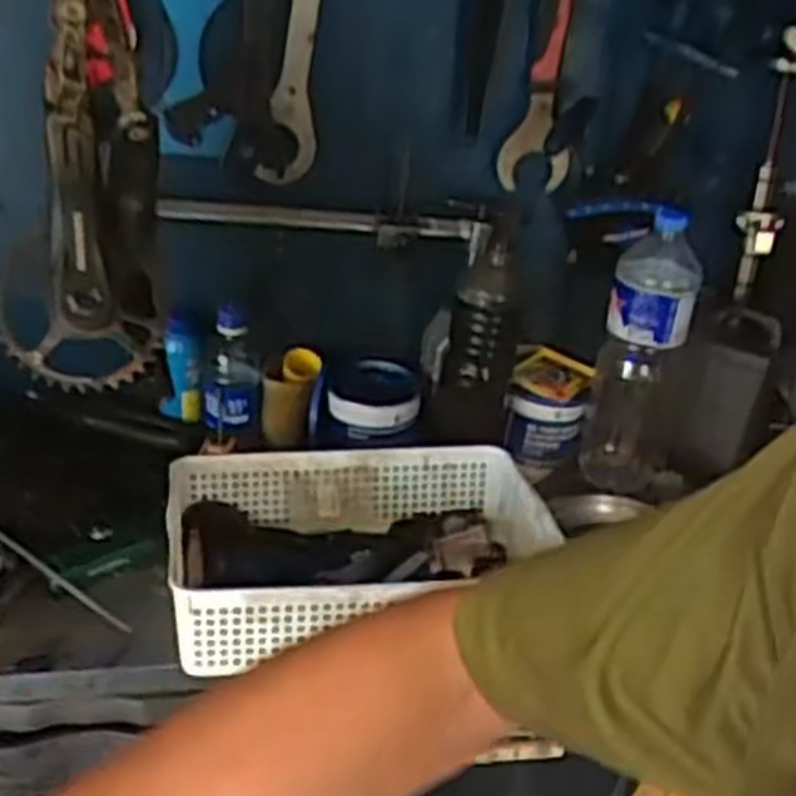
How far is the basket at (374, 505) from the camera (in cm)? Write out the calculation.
Edges: (166, 555), (561, 540)
True size ≈ 36.0 cm
Size in pixels = √((561 − 166)² + (555 − 540)²) = 395 px
Focal length ≈ 1040 px
Depth = focal length × true size / size in pixels = 1040 × 36.0 / 395 = 94.8 cm
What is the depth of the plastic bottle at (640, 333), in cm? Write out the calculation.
Edges: (675, 209), (604, 491)
True size ≈ 31.8 cm
Size in pixels = √((675 − 604)² + (491 − 209)²) = 291 px
Depth = focal length × true size / size in pixels = 1040 × 31.8 / 291 = 113.6 cm
